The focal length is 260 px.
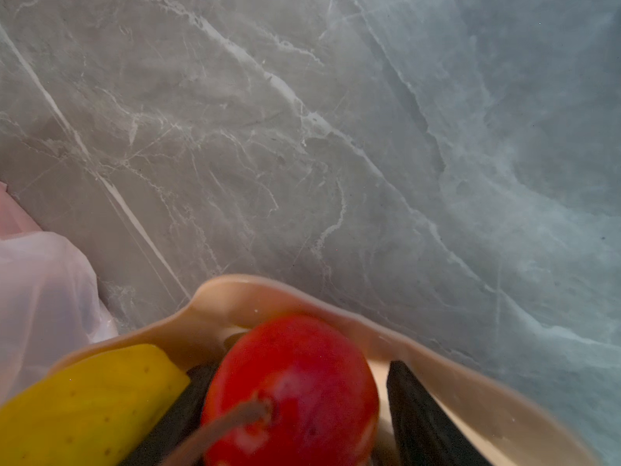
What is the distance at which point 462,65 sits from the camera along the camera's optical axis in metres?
0.126

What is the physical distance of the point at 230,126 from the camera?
0.156 metres

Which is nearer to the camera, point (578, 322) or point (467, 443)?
point (467, 443)

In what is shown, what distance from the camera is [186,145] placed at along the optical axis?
0.164m

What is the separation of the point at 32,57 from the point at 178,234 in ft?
0.565

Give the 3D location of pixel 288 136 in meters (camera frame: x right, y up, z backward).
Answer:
(-0.013, 0.052, -0.148)

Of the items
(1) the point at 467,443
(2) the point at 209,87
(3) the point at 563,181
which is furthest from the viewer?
(2) the point at 209,87

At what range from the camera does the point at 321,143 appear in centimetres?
14.4

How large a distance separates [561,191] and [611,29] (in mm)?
66

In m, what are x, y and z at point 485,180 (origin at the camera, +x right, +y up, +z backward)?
(0.085, 0.024, -0.128)

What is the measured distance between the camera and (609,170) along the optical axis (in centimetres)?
11.6

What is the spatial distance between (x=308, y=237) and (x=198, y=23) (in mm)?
139

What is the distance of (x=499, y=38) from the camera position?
121 mm

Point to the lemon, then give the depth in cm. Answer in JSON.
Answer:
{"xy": [85, 403], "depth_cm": 7.5}

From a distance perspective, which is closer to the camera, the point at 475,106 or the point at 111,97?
the point at 475,106

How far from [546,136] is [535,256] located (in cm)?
5.2

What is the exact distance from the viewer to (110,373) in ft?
0.277

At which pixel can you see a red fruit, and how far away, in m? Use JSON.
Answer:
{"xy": [291, 395], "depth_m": 0.062}

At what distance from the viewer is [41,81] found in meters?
0.187
